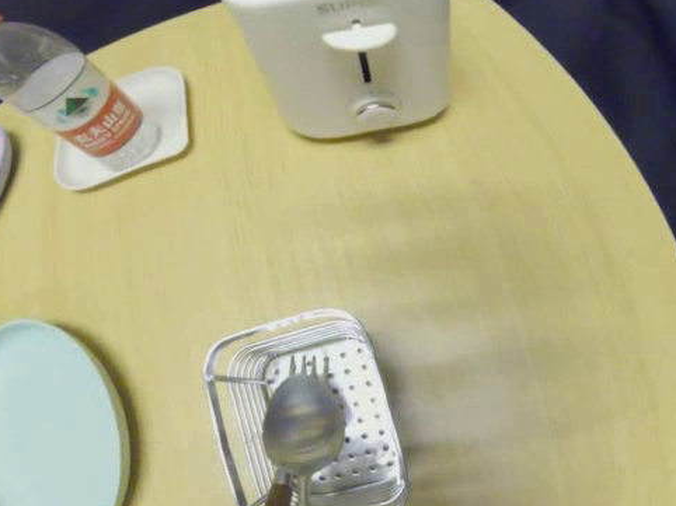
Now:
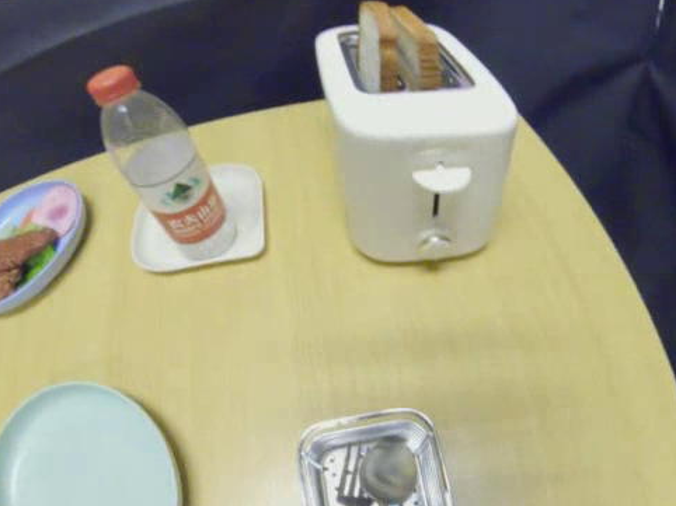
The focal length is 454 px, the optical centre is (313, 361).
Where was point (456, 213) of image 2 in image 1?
[394, 77]
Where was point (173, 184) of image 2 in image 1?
[63, 100]
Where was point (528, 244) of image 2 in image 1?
[490, 111]
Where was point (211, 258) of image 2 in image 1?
[134, 165]
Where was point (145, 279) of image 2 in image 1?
[72, 200]
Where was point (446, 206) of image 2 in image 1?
[380, 70]
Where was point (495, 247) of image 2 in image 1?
[454, 113]
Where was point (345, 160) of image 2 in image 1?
[250, 36]
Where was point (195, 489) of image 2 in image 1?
[142, 416]
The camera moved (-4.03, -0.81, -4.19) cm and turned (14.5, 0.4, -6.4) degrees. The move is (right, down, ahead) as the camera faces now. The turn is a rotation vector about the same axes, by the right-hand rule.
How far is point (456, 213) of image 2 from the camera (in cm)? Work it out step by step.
Match in image 1: (394, 77)
Lens distortion: too large to triangulate
Depth ≈ 30.1 cm
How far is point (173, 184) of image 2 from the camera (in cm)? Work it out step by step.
Match in image 1: (63, 100)
Lens distortion: too large to triangulate
Depth ≈ 30.1 cm
